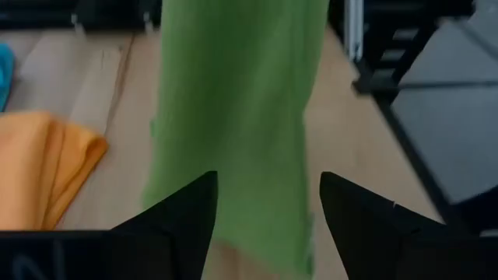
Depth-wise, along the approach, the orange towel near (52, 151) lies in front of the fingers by 0.13 metres.
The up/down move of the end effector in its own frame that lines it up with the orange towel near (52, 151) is 0.04 metres down.
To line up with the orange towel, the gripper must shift left.
